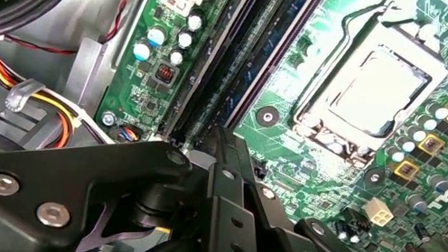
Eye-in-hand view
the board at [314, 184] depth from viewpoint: 21 centimetres
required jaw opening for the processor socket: 5 centimetres
